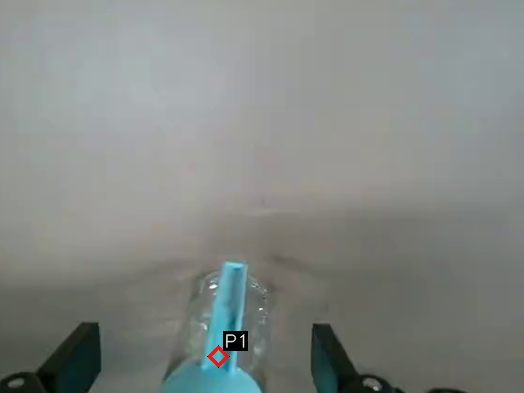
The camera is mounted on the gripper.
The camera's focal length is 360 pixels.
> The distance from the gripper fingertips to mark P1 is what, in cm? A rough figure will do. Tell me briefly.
Distance from the claw tips to mark P1 is estimated at 7 cm.
